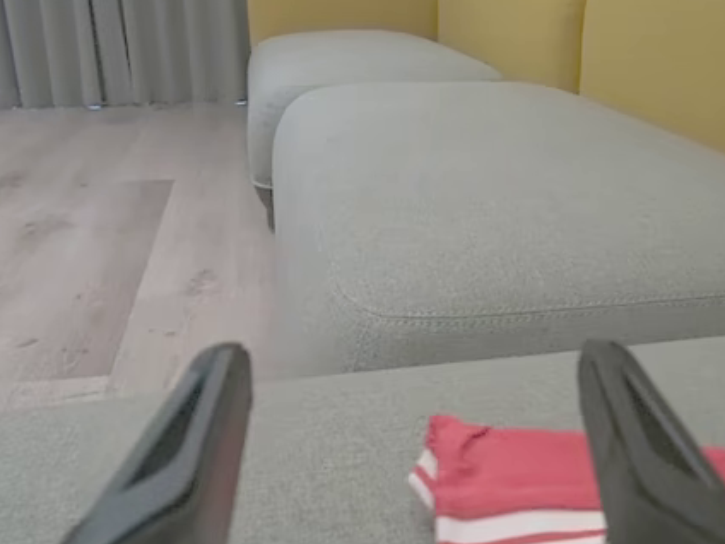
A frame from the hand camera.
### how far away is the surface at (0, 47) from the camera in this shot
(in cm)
Around 343.6cm

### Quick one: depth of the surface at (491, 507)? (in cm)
Around 26.9cm

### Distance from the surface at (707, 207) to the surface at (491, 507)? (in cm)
Around 55.8cm

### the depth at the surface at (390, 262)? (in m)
Around 0.666m

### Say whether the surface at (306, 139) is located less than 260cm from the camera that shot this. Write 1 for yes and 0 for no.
1

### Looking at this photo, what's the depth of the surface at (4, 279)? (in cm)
Around 164.6cm

